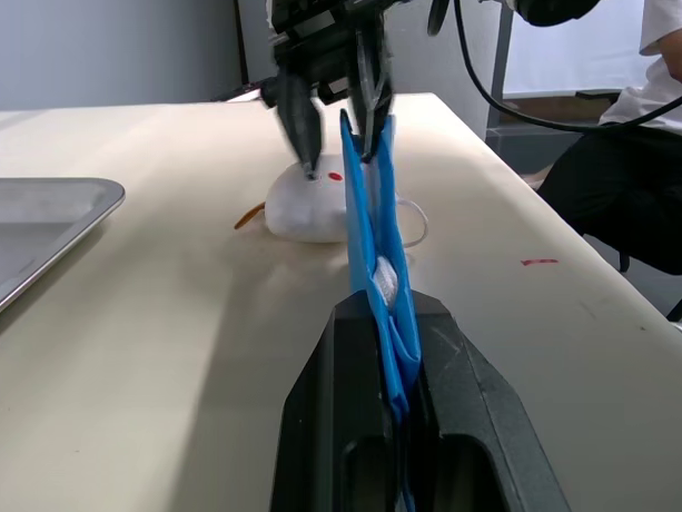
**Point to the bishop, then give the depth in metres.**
No bishop visible

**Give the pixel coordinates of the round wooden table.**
Not in frame

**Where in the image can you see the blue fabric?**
x=366, y=216

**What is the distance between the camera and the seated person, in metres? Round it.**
0.94

